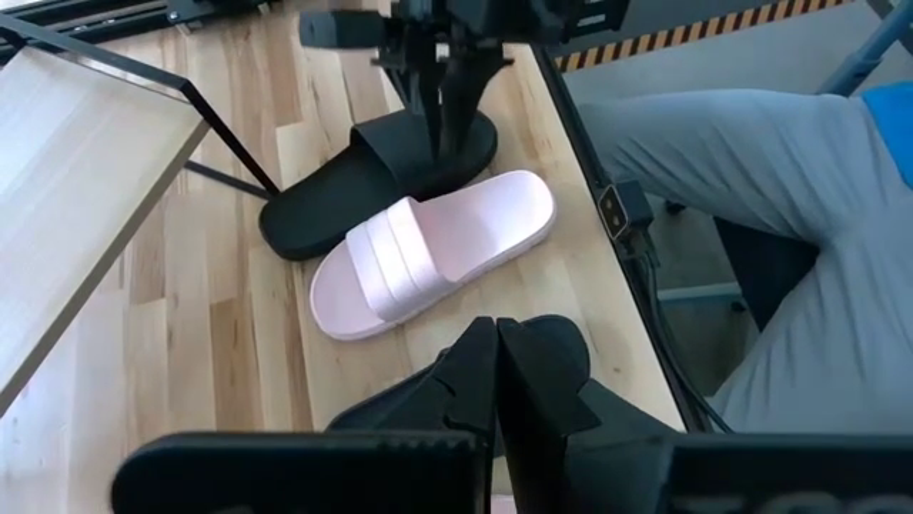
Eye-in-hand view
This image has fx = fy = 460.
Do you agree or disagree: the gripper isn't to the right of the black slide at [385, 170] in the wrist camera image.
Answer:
disagree
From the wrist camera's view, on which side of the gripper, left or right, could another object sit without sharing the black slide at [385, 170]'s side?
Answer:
right
